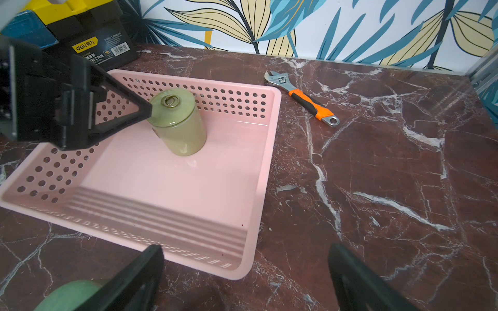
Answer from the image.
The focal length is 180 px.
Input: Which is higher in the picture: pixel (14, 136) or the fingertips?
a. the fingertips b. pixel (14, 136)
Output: b
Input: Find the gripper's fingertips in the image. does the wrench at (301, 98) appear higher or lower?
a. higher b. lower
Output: a
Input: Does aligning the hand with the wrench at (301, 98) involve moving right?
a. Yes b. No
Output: a
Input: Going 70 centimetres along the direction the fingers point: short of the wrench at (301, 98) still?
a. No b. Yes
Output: a
